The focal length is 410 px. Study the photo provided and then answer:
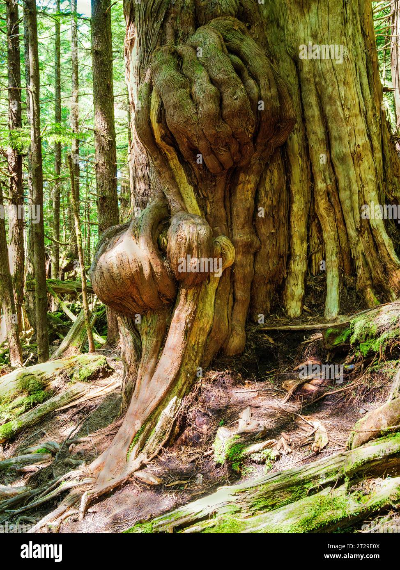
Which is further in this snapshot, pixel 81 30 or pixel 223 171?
pixel 81 30

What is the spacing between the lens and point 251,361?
14.4 ft

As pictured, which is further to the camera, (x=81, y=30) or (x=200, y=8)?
(x=81, y=30)

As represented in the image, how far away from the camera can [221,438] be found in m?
3.51

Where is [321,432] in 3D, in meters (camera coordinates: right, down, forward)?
(0.94, 1.14, 3.16)

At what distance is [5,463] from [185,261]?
2.95 metres

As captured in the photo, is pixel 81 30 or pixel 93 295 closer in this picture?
pixel 93 295

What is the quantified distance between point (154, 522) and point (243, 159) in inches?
129

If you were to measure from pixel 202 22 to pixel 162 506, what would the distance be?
15.1 ft

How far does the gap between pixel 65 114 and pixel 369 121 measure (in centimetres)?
2050

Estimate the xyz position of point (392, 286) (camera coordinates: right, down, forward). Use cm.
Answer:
(202, 2, 429)

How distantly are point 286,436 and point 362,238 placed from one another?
2388 mm

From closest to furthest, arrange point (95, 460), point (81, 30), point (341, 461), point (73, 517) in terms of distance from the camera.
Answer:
point (341, 461)
point (73, 517)
point (95, 460)
point (81, 30)

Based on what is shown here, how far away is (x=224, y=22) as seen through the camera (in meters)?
4.12

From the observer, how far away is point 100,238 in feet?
13.8

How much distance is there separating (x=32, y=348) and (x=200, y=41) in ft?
27.2

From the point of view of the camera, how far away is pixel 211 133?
3748 mm

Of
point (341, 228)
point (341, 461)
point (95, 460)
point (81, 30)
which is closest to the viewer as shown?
point (341, 461)

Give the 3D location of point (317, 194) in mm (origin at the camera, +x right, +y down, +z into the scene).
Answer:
(1367, -1057, 4750)

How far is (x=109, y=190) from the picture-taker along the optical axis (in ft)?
25.4

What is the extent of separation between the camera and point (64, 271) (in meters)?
14.5

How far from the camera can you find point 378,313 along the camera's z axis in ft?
12.1

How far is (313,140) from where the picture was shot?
4.74 metres
